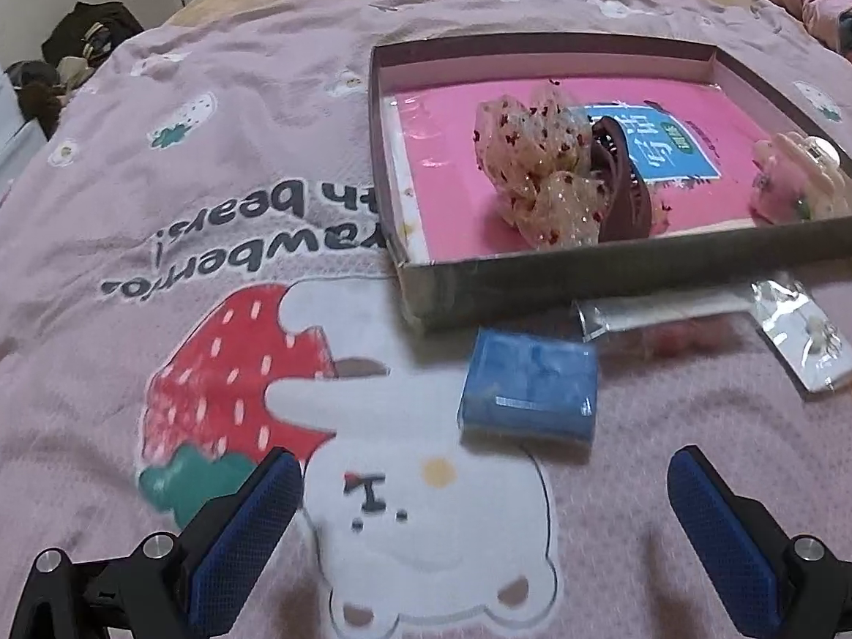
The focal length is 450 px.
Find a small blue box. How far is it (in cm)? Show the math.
Pixel: (528, 386)
Edges: (466, 378), (596, 395)
Apparent span = sqrt((596 - 466)^2 + (395 - 378)^2) = 131 px
Physical span ≈ 4.1 cm
Depth = focal length * physical span / apparent span = 450 * 4.1 / 131 = 14.1 cm
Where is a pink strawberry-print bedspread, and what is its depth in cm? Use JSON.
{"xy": [468, 627], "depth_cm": 11.2}
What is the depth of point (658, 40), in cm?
30.3
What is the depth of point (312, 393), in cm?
15.9
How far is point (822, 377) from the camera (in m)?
0.151
